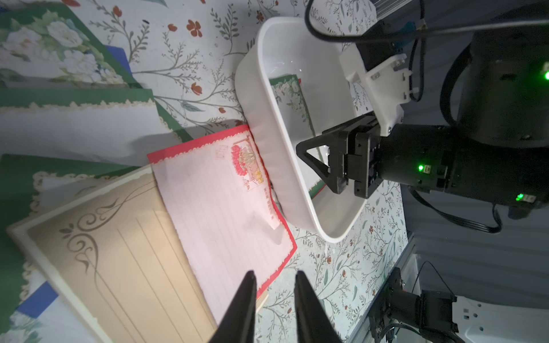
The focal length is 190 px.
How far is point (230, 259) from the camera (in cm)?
19.1
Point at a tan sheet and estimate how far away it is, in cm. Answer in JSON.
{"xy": [119, 252], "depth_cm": 13.3}
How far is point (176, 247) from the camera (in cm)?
15.8
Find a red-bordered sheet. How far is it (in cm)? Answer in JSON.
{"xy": [219, 201], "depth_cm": 19.0}
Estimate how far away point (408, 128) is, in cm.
18.6
